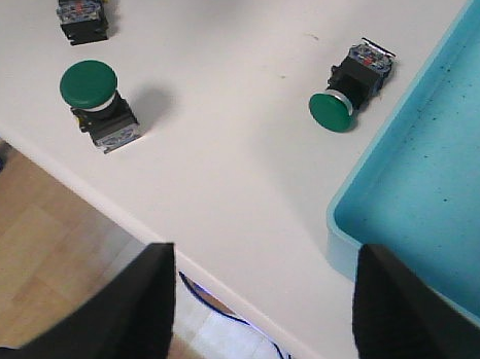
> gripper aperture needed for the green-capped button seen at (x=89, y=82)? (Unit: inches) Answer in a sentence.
The physical width of the green-capped button seen at (x=89, y=82) comes out to 1.4 in.
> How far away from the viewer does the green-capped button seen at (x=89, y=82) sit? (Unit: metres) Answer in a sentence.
Along the camera's viewing axis, the green-capped button seen at (x=89, y=82) is 0.343 m out.
